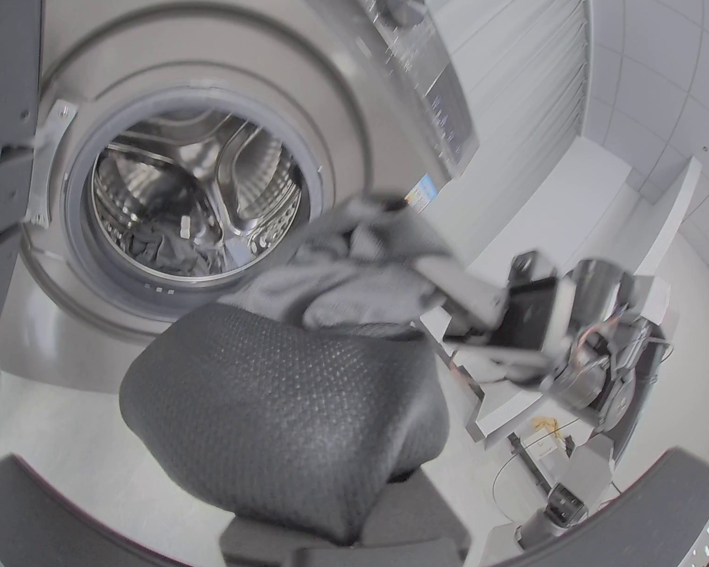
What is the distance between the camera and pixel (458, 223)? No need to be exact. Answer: It's roughly 64in from the lens.
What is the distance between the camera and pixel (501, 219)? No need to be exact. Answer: It's roughly 80in from the lens.
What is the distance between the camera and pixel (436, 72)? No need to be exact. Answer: It's roughly 9in from the lens.
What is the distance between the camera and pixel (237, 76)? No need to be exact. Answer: It's roughly 6in from the lens.
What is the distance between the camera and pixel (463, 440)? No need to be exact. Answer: It's roughly 55in from the lens.
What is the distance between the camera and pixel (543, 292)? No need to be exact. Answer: It's roughly 5in from the lens.
